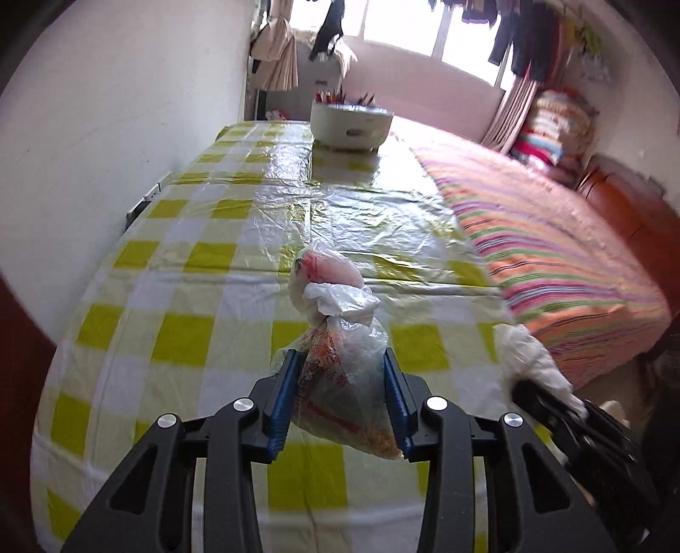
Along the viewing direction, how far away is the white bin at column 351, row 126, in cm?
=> 52.9
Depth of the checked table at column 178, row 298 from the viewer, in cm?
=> 22.8
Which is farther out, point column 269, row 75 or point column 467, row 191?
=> point column 269, row 75
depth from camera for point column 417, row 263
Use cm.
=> 32.6
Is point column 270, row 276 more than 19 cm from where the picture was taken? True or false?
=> True
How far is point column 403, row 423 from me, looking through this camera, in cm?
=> 7.3
